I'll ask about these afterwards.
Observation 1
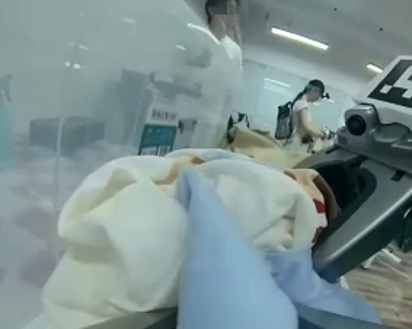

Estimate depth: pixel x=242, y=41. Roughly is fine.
5.4 m.
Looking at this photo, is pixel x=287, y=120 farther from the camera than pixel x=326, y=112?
No.
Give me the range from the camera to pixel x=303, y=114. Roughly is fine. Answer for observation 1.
2.3 m.
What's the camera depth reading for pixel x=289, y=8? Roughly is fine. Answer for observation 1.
4.3 m.
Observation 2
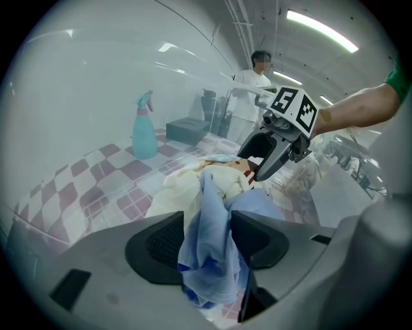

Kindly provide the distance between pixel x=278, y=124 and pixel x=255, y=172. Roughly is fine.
0.1 m.
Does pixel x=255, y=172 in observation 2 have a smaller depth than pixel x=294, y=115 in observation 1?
Yes.
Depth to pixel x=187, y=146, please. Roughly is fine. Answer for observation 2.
0.4 m.
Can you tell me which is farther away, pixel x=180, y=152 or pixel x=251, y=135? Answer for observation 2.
Pixel x=180, y=152.
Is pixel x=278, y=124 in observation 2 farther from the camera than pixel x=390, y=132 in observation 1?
Yes.
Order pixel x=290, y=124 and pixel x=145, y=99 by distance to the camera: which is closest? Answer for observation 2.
Pixel x=290, y=124.
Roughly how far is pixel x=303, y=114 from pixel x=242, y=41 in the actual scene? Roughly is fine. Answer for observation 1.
4.1 m.
